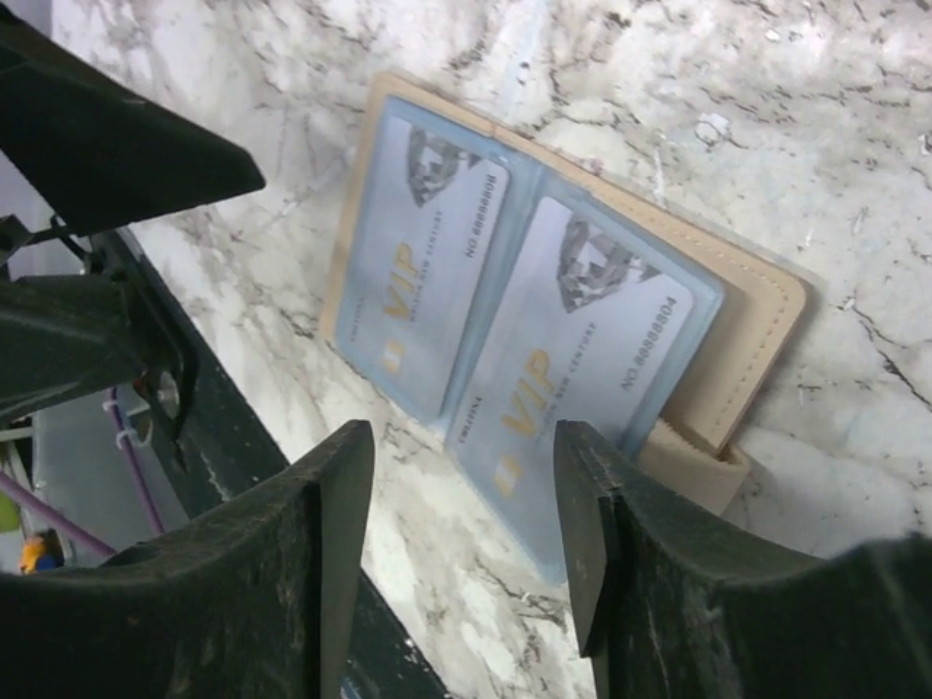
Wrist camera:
Say whether the grey VIP card @ column 436, row 188 is less than 10 cm from the pincer tips.
(A) Yes
(B) No
Answer:
(A) Yes
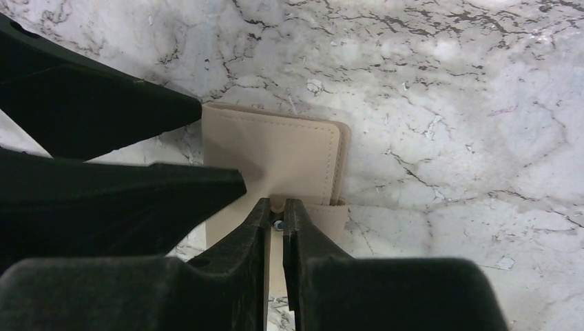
Say whether the card holder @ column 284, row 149 is less than 6 cm from the pincer tips.
(A) Yes
(B) No
Answer:
(A) Yes
